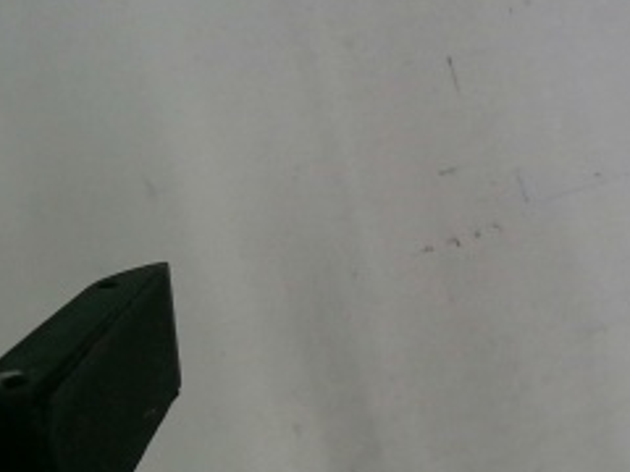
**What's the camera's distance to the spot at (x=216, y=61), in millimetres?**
222 mm.

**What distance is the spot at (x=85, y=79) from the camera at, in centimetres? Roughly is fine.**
22 cm.

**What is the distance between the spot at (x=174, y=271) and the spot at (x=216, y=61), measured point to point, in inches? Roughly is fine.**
3 in.

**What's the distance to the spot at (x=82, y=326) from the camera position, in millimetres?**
77 mm.

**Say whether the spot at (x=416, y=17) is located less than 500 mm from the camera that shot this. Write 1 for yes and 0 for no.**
1

